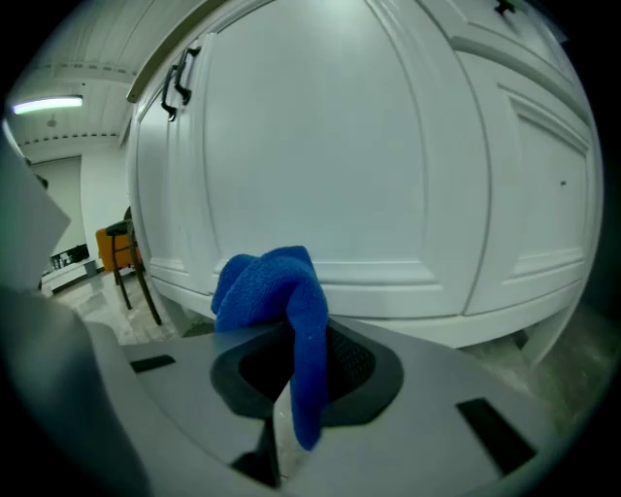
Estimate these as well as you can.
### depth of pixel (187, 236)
roughly 16.3 cm

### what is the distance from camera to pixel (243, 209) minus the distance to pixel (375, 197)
roughly 3.4 cm

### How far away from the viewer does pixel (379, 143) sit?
roughly 8.1 cm

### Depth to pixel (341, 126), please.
roughly 8.4 cm

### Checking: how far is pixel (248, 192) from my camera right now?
roughly 12.2 cm

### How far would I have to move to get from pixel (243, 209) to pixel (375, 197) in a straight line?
roughly 11.5 cm

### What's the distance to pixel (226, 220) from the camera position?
roughly 13.9 cm

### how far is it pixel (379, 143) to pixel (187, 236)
roughly 23.5 cm

